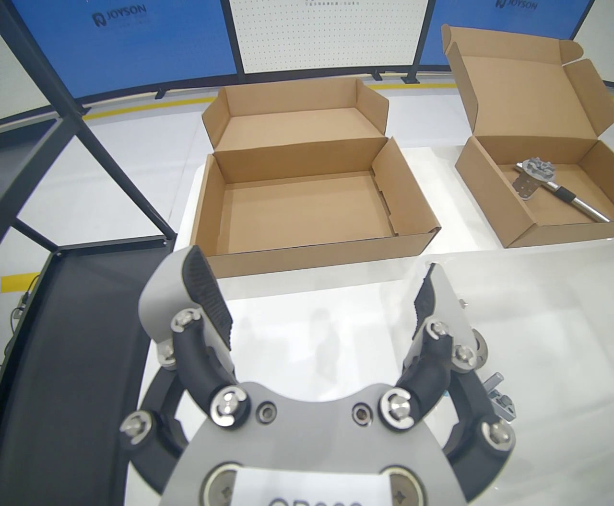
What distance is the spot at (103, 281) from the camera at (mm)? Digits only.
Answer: 480
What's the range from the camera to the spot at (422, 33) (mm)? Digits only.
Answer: 1369
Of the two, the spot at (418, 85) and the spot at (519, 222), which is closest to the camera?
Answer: spot at (519, 222)
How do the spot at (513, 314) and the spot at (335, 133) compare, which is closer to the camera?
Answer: spot at (513, 314)
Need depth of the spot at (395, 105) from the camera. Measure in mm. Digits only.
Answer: 1388
